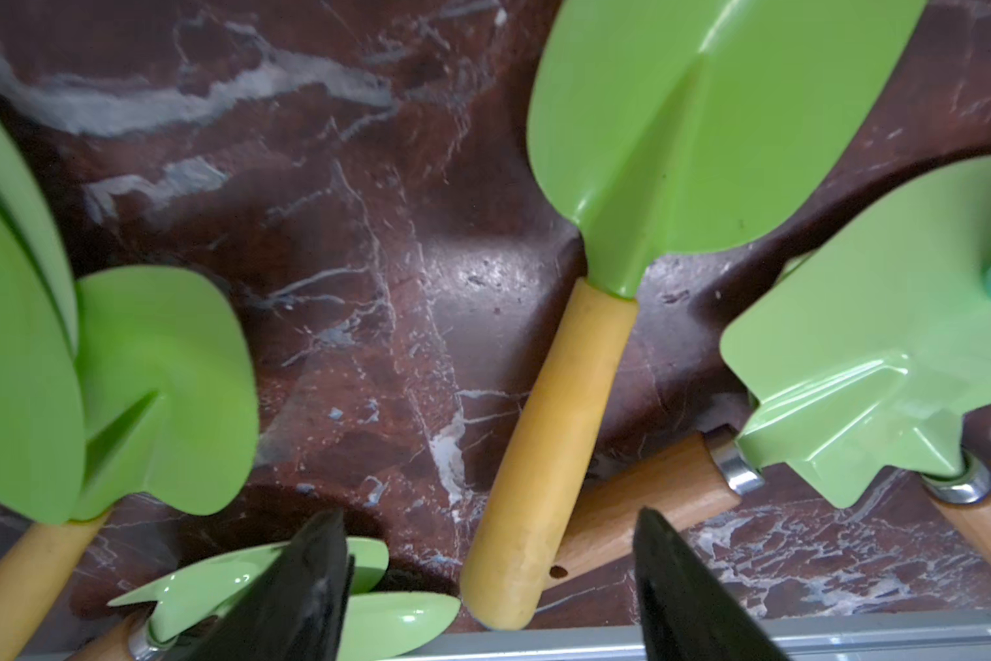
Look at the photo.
Q1. Estimate how far the yellow-handled green shovel at (710, 66) sits to the left or right of the gripper tips. Answer in cm.
A1. 4.7 to the right

Q2. How much reach is still needed along the approach axis to get level with the yellow-handled green shovel at (710, 66)? Answer in cm. Digits only.
A2. 3.9

Q3. Along the gripper's own up/down axis, how far is the yellow-handled green shovel at (710, 66) from the gripper's pointing line? Answer in cm.
A3. 8.5 up

